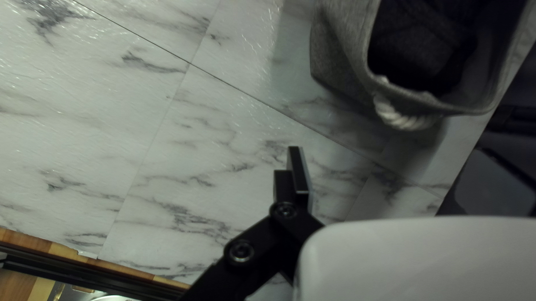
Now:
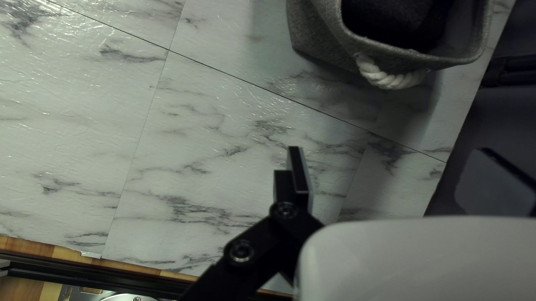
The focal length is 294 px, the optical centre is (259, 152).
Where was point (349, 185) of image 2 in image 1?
[347, 211]
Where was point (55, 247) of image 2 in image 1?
[53, 244]
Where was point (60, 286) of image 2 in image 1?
[53, 282]
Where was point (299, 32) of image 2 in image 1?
[319, 60]
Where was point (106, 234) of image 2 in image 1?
[105, 236]
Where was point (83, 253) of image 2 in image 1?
[80, 252]
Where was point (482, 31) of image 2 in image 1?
[497, 86]
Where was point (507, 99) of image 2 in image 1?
[509, 147]
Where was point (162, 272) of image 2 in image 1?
[155, 278]
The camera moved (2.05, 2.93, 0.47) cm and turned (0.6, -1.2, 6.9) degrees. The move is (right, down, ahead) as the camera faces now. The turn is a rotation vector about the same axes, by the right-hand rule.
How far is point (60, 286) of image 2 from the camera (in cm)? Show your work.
Same point in image 1: (53, 282)
Lens distortion: small
With the camera's turn undone = (53, 282) rotated by (-0.6, 1.2, -6.9) degrees = (78, 307)
Shift in y = 307 - 286 = 21 px
Pixels from centre = 307 - 152 = 155 px
Depth = (focal length × move down - pixels from centre × move ahead) / shift = (294 × 2.93 - 155 × 0.47) / 21 = (861.42 - 72.85) / 21 = 788.57 / 21 = 37.6 cm
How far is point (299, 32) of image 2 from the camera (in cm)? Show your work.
Same point in image 1: (319, 60)
Lens distortion: small
With the camera's turn undone = (319, 60) rotated by (-0.6, 1.2, -6.9) degrees = (314, 56)
Shift in y = 56 - 32 = 24 px
Pixels from centre = 56 - 152 = -96 px
Depth = (focal length × move down - pixels from centre × move ahead) / shift = (294 × 2.93 - (-96) × 0.47) / 24 = (861.42 - (-45.12)) / 24 = 906.54 / 24 = 37.8 cm
